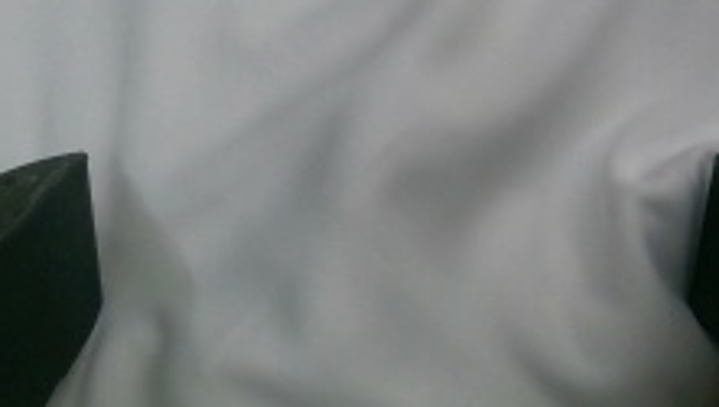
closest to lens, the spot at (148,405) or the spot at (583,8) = The spot at (148,405)
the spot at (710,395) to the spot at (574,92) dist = 42 mm
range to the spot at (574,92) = 100 mm
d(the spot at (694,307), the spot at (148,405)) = 68 mm
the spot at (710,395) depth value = 90 mm
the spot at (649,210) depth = 92 mm
